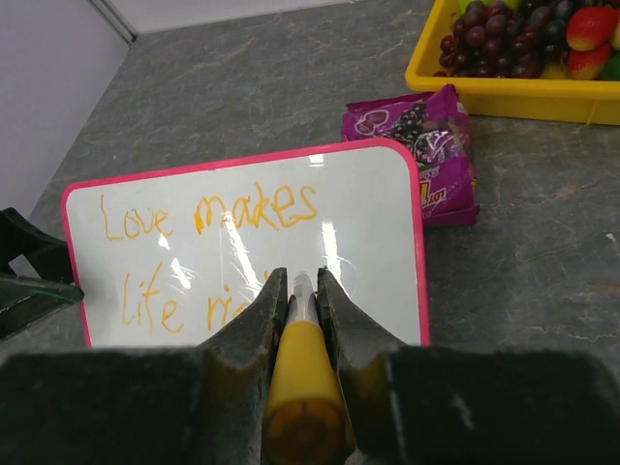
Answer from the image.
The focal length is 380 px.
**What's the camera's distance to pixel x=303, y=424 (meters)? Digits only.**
0.064

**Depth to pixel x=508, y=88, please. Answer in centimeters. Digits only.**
37.5

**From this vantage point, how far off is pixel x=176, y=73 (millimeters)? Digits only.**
722

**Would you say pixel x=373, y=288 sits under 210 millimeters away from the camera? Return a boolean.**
False

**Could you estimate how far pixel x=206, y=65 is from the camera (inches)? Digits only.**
27.4

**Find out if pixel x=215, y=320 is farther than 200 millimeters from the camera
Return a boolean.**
True

